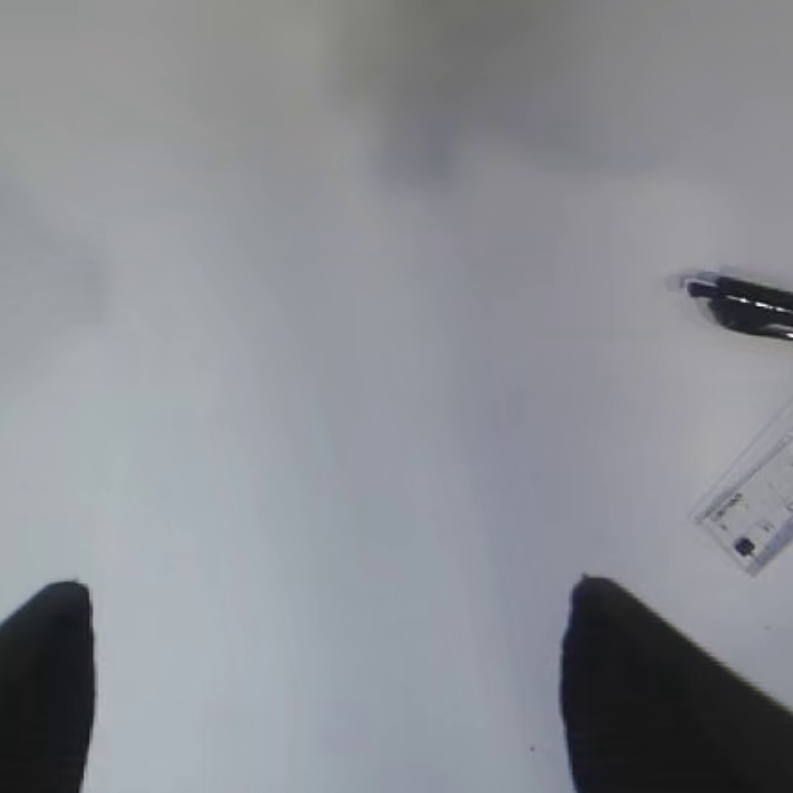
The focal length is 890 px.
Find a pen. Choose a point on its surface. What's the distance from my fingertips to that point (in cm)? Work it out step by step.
Where the fingertips would meet: at (329, 644), depth ~ 12.0 cm
Pen: at (775, 312), depth ~ 29.1 cm
Ahead = object depth - fingertip depth = 29.1 - 12.0 = 17.1 cm
Right of the fingertips ~ 14.7 cm
Down from the fingertips ~ -6.2 cm
Total distance = sqrt(ahead**2 + right**2 + down**2) = sqrt(17.1**2 + 14.7**2 + (-6.2)**2) = 23.4 cm
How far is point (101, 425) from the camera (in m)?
0.298
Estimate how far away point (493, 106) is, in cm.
28.8
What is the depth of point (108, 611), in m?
0.305
